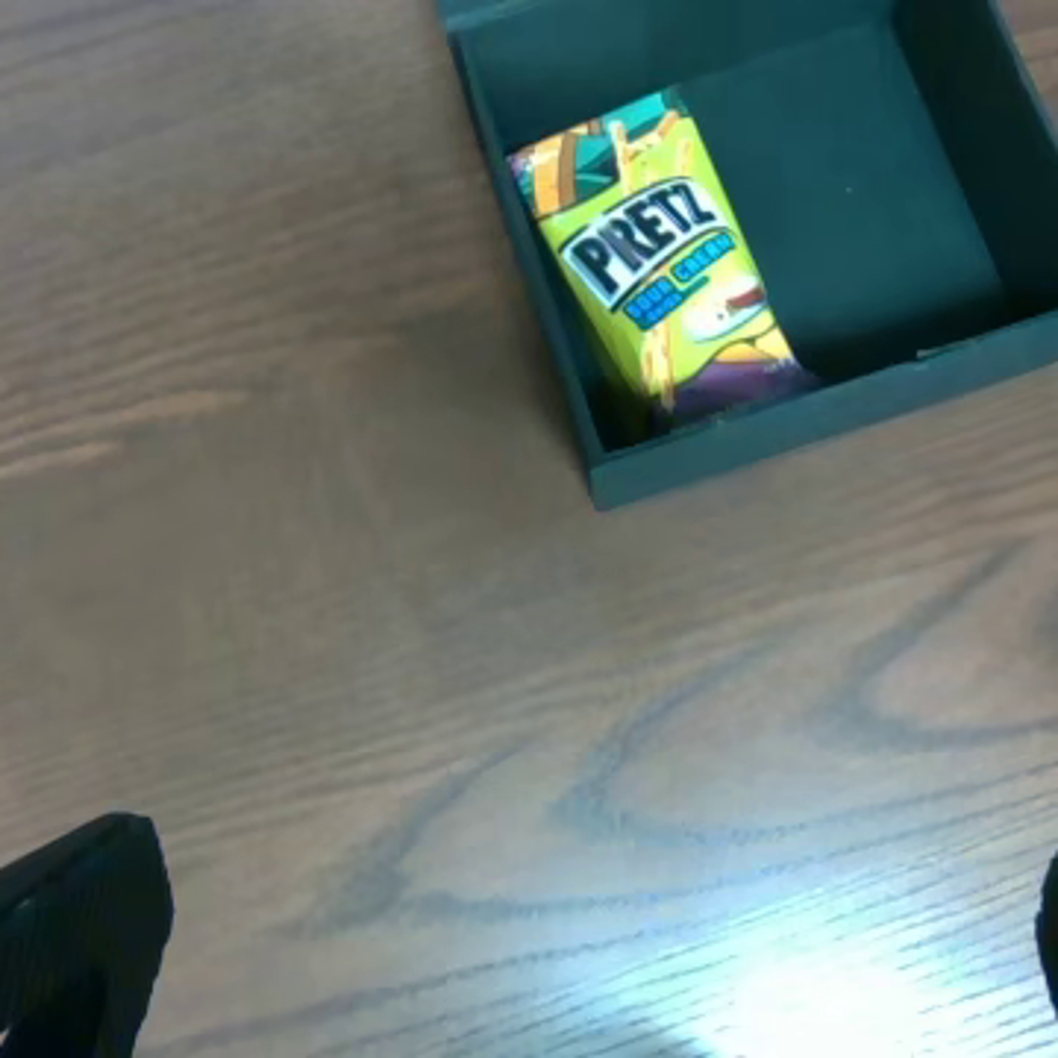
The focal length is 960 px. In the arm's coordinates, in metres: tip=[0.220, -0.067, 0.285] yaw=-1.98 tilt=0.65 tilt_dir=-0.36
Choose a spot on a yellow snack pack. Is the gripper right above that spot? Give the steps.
Yellow snack pack: pixel (618, 180)
Going straight down, the gripper lands at: (621, 757)
Offset right in the picture ~ -0.003 m
Offset up in the picture ~ 0.232 m
Picture right, in the arm's axes = (cos(yaw), sin(yaw)) = (cos(-1.98), sin(-1.98)) = (-0.398, -0.917)
Picture up, in the arm's axes = (-sin(yaw), cos(yaw)) = (0.917, -0.398)
Move = offset right * picture right + offset up * picture up = -0.003 * (-0.398, -0.917) + 0.232 * (0.917, -0.398) = (0.214, -0.090) m
Goal = tip + move = (0.220, -0.067) + (0.214, -0.090) = (0.434, -0.157) m
Distance to move = sqrt(0.214**2 + (-0.090)**2) = 0.232 m
Lined up (within 0.02 m)? 0.232 >= 0.02, so no
